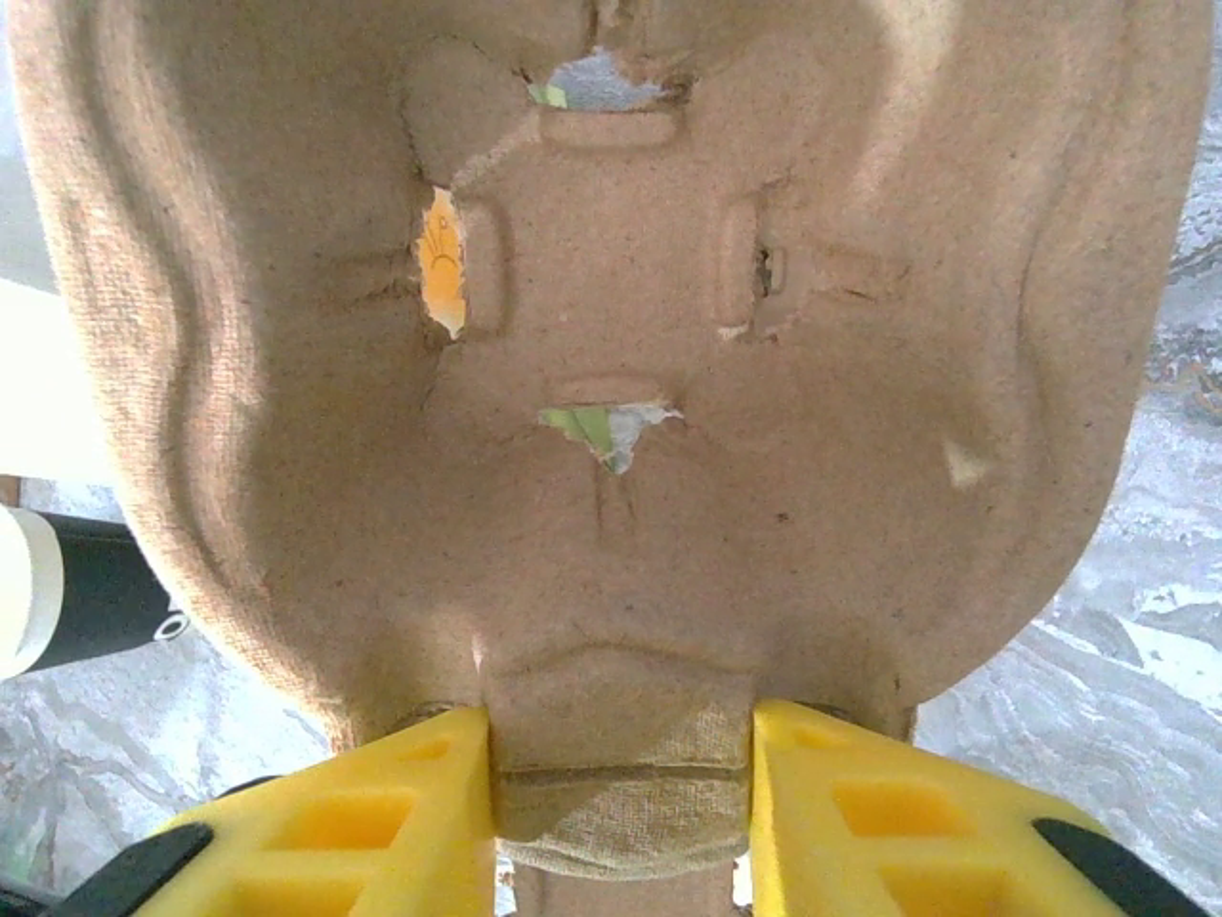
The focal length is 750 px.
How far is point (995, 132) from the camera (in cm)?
7.5
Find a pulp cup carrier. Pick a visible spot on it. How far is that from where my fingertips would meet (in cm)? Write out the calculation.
Where the fingertips would meet: pixel (622, 741), depth ≈ 9.3 cm
Pulp cup carrier: pixel (631, 344), depth ≈ 10.8 cm
Forward = object depth - fingertip depth = 10.8 - 9.3 = 1.5 cm
Right of the fingertips ≈ 0.1 cm
Down from the fingertips ≈ -5.2 cm
Straight-line distance = sqrt(forward^2 + right^2 + down^2) = sqrt(1.5^2 + 0.1^2 + (-5.2)^2) = 5.4 cm
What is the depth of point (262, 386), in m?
0.075
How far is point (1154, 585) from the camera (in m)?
0.264
